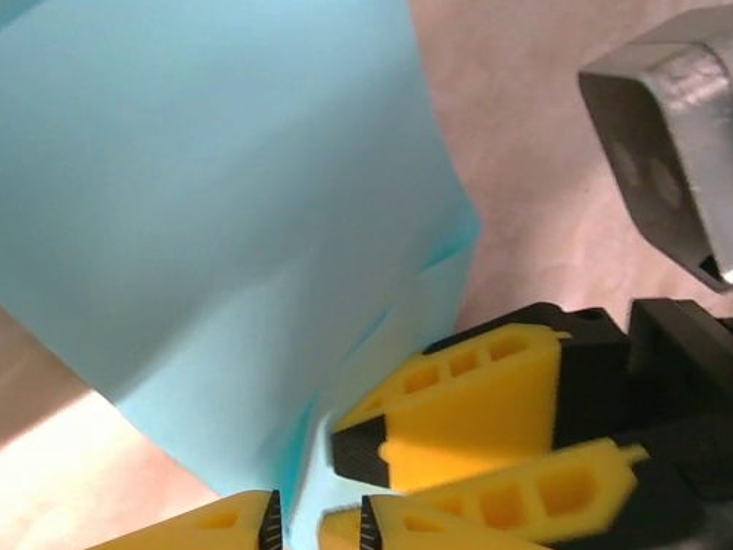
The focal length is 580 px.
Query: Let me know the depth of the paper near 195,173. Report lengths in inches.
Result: 4.2 in from the camera.
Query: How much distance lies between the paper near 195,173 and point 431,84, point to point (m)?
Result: approx 0.067 m
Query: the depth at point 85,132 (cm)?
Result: It's 9.1 cm away.
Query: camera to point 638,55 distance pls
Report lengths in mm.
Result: Around 108 mm.
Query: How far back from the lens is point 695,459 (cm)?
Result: Point 695,459 sits about 9.9 cm away.
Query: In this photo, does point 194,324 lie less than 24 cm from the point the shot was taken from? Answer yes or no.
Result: Yes
